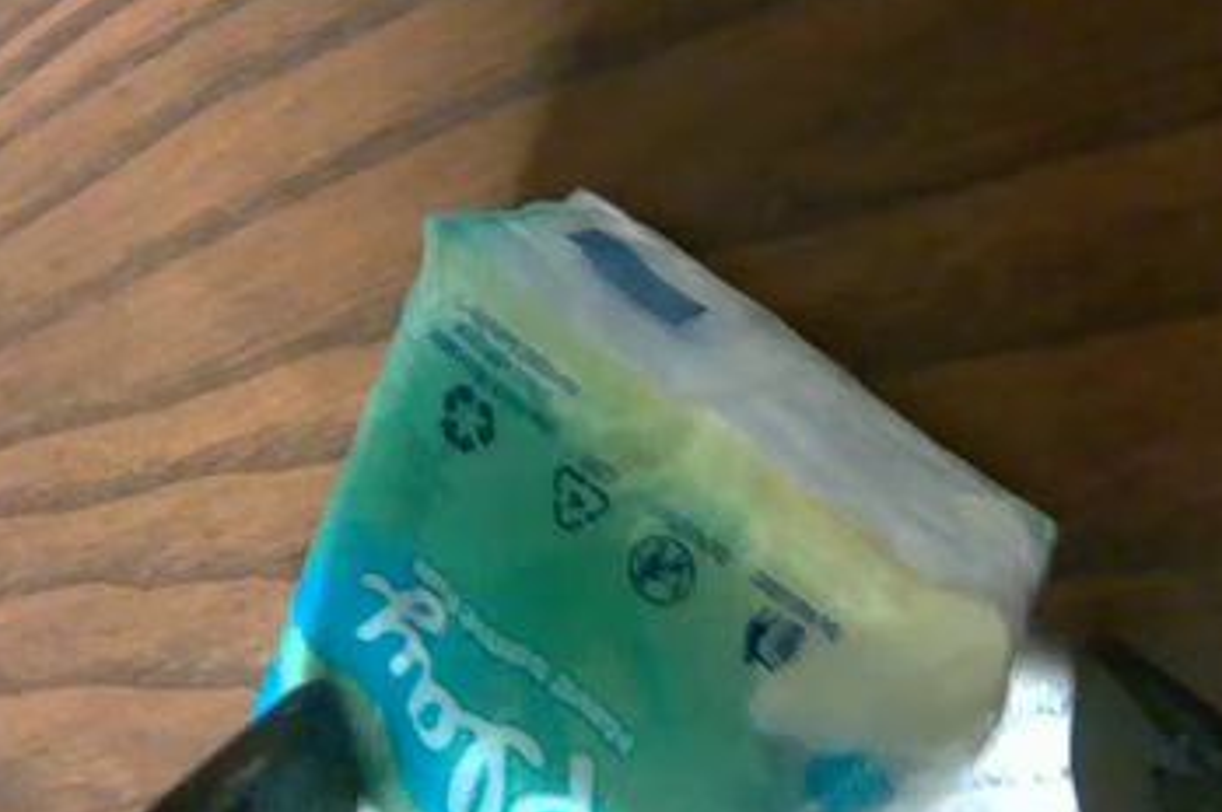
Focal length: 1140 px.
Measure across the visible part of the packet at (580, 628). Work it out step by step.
Physical size ≈ 5.0 cm
Edges: (321, 537), (961, 763)
Apparent size = √((961 - 321)² + (763 - 537)²) = 679 px
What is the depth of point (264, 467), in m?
0.132
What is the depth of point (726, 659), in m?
0.075
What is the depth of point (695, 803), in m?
0.077
